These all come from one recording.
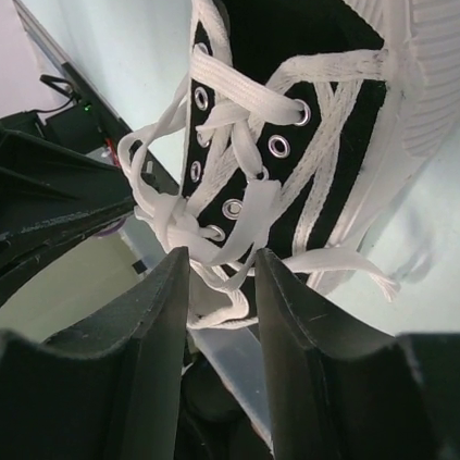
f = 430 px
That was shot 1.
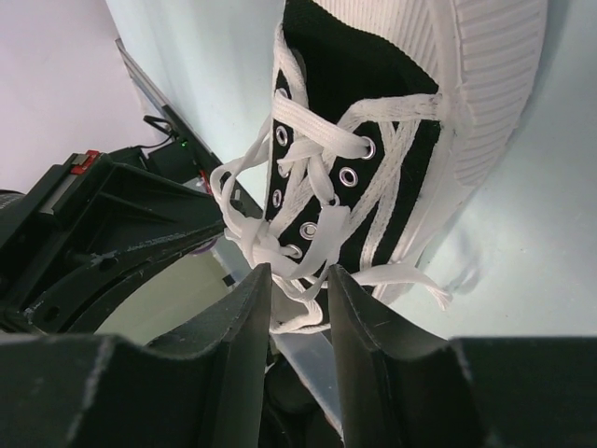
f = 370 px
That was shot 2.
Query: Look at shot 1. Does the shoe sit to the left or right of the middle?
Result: right
